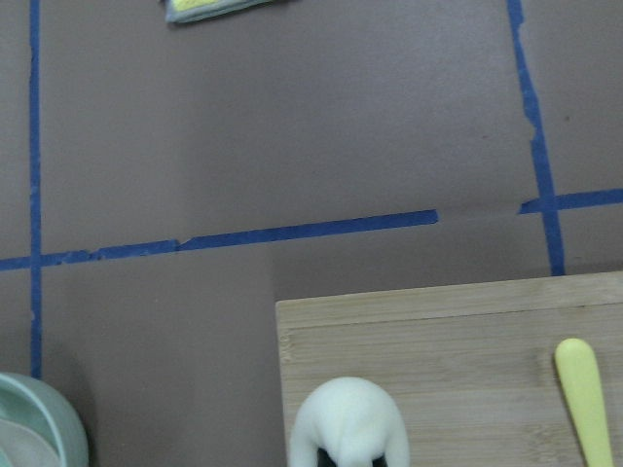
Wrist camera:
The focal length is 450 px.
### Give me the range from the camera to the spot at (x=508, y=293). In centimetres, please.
Roughly 28.0 centimetres

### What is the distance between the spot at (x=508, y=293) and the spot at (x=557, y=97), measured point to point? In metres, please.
Roughly 0.143 metres

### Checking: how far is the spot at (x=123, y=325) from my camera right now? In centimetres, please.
Roughly 34.9 centimetres

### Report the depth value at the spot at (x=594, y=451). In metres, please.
Roughly 0.259 metres

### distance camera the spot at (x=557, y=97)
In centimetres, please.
Roughly 31.1 centimetres

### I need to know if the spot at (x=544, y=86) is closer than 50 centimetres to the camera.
Yes

